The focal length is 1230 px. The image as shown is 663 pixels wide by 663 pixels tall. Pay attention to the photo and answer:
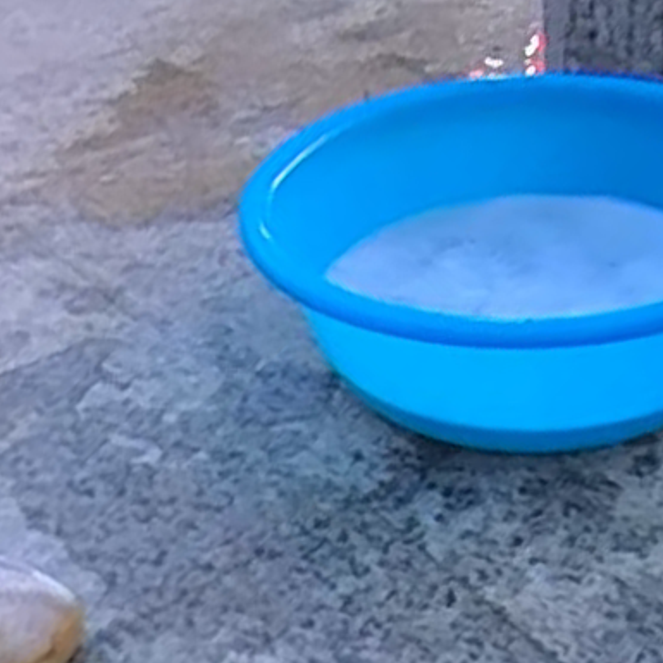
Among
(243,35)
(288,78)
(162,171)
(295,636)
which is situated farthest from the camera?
(243,35)

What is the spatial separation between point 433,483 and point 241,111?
0.667 meters

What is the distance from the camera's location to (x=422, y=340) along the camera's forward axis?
0.672 m

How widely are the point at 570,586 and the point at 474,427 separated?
127 millimetres

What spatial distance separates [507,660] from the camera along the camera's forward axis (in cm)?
62.0

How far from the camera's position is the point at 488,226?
969 millimetres

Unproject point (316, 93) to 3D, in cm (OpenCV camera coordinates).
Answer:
(-1.6, -25.2, 131.6)

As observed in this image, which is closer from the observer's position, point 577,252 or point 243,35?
point 577,252

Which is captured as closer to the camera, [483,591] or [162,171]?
[483,591]

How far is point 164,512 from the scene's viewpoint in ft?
2.481

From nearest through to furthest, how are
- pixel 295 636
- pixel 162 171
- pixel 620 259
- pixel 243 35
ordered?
pixel 295 636 < pixel 620 259 < pixel 162 171 < pixel 243 35

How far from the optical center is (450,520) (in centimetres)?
71.9

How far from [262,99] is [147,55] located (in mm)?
221

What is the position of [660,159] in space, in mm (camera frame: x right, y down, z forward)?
(249, -131, 919)

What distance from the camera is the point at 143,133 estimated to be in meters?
1.273

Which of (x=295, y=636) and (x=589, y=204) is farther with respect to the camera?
(x=589, y=204)

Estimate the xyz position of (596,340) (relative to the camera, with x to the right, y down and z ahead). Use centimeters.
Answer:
(14.2, 0.5, 64.8)

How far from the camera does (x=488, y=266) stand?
906 mm

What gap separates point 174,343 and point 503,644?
15.25 inches

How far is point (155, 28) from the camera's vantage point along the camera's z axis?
1.588m

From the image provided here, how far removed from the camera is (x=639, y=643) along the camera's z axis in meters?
0.618

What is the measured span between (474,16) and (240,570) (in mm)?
1010

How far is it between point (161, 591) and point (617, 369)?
28.6cm
